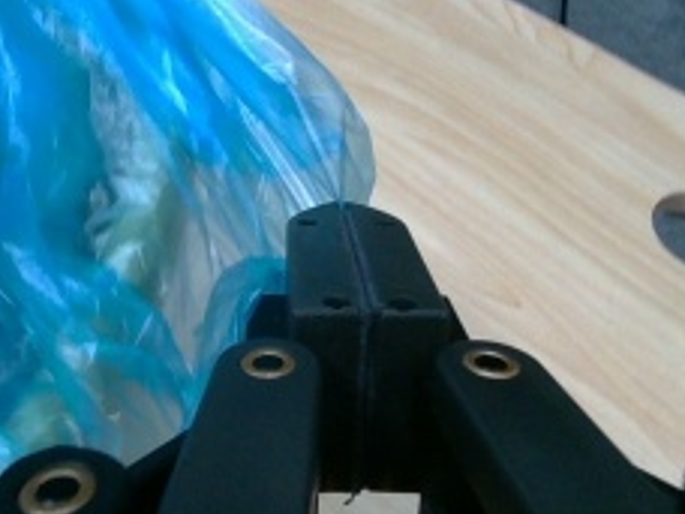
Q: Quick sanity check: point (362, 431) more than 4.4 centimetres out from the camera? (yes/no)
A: Yes
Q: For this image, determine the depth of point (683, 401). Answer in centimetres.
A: 30.1
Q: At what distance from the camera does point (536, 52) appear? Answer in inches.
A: 16.4
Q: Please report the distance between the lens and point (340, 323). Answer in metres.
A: 0.080
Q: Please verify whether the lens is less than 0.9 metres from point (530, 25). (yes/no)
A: Yes
